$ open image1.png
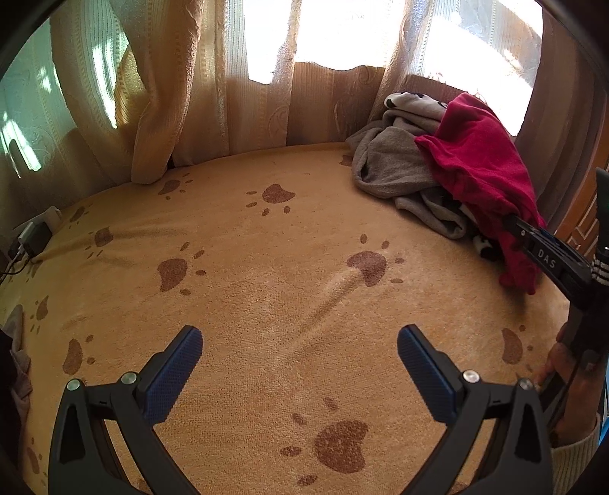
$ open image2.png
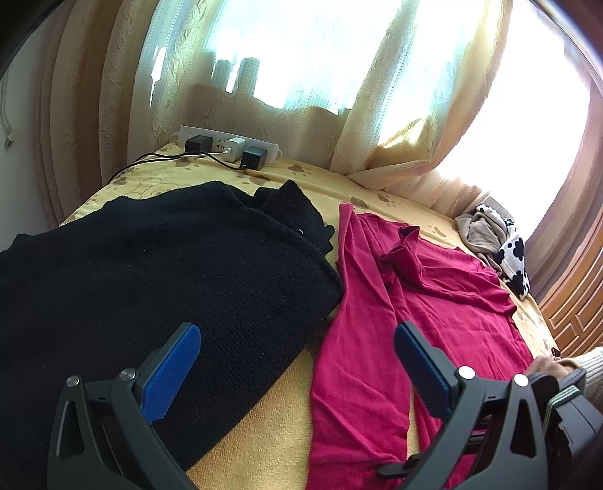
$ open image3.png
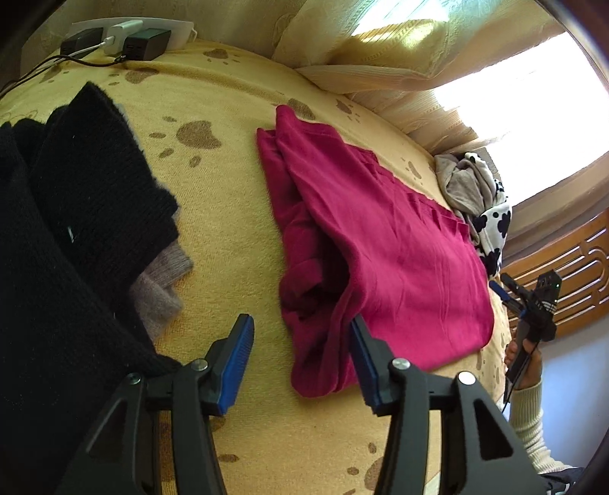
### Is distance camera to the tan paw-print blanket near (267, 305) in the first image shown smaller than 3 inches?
nope

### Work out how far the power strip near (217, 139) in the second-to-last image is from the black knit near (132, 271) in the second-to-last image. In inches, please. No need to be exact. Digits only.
16

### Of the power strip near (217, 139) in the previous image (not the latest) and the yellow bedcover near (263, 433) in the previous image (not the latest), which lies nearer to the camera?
yellow bedcover

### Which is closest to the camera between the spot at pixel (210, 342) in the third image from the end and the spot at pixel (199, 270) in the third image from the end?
spot at pixel (210, 342) in the third image from the end

